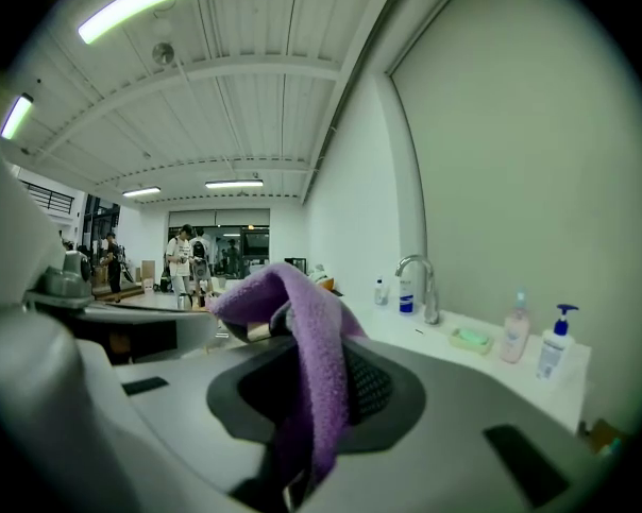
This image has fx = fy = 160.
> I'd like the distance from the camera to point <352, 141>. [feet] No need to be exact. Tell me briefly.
Looks like 4 ft.
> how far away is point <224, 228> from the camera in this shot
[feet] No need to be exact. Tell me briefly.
Close to 13 ft.
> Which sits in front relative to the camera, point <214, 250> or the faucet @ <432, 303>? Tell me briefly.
The faucet @ <432, 303>, by the look of it.
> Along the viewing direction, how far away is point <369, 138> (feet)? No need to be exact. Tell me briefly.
It's roughly 3 ft from the lens.
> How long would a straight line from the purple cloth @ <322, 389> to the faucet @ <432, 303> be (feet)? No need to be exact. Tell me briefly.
2 ft
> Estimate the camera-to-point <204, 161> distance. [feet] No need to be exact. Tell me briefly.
I'd estimate 8 ft.
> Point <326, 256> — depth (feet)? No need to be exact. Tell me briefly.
7 ft, roughly.
